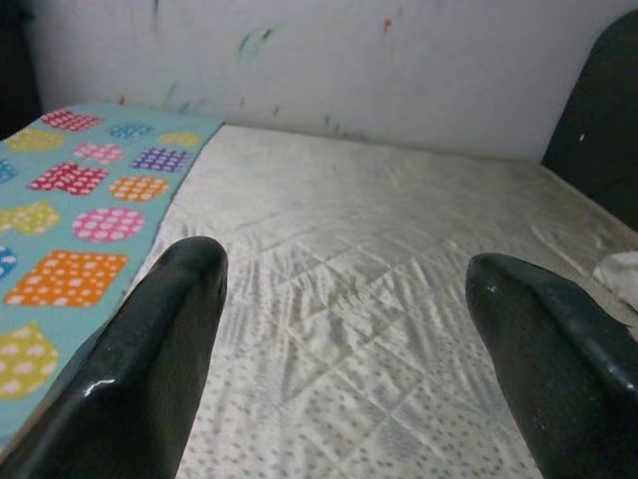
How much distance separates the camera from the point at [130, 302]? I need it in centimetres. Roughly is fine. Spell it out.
seven centimetres
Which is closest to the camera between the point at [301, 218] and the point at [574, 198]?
the point at [301, 218]
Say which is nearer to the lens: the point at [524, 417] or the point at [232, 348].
the point at [524, 417]
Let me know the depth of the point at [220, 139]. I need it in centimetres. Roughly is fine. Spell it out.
one hundred twenty-eight centimetres
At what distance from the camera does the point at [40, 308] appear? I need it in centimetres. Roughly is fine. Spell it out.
fifty-nine centimetres
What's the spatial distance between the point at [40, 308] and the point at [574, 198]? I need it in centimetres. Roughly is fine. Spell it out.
one hundred forty-four centimetres
